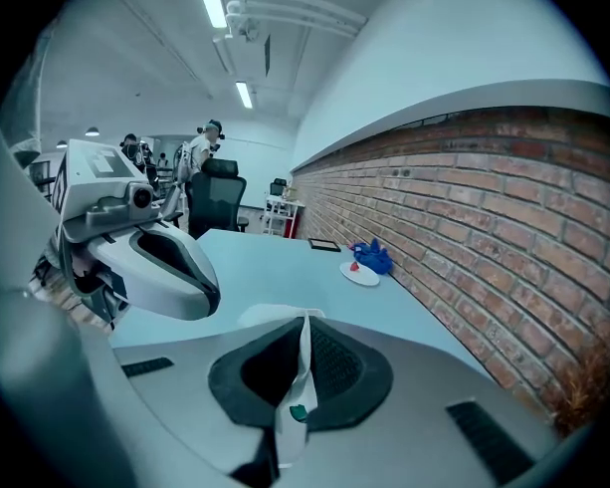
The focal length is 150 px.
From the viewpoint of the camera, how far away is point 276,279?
423mm

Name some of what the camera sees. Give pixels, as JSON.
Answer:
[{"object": "white tissue", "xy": [303, 362]}]

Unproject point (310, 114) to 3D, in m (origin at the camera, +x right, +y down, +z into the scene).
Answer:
(0.106, -2.458, 2.327)

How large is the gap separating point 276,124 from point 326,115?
342.8 centimetres

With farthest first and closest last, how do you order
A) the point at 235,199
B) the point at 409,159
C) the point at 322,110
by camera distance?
the point at 322,110 > the point at 235,199 > the point at 409,159

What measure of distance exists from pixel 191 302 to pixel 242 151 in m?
5.155

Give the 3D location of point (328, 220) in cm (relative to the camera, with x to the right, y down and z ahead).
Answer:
(21.9, -21.5, 136.0)

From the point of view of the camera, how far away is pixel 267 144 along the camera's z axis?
13.108ft

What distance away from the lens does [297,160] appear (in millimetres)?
3041

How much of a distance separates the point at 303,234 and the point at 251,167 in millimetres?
3343

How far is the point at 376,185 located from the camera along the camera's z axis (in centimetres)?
75.4

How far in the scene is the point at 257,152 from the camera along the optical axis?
13.302 feet

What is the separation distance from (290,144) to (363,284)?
481.7cm

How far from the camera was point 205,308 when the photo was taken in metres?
0.087

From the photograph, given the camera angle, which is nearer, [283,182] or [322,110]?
[322,110]

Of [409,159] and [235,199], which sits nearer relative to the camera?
[409,159]

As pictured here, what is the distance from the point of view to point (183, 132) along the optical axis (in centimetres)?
336.0

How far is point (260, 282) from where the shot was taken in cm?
39.4
